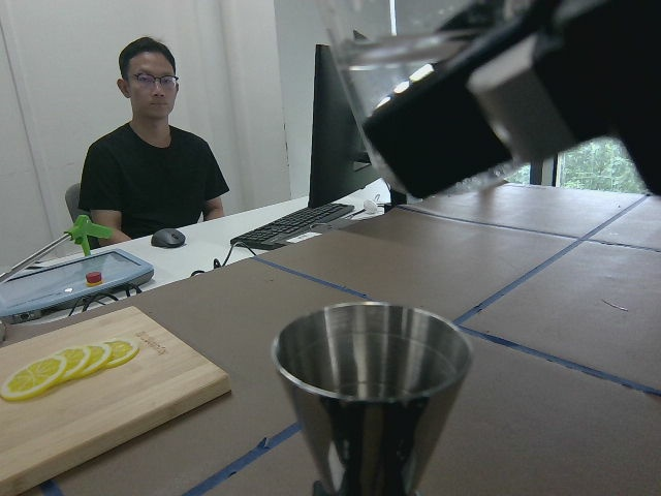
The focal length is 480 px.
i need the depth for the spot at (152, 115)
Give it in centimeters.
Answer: About 164 cm
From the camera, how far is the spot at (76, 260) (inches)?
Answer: About 44 in
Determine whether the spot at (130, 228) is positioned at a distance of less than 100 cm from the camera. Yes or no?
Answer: No
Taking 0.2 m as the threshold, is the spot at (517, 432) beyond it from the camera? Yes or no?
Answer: Yes
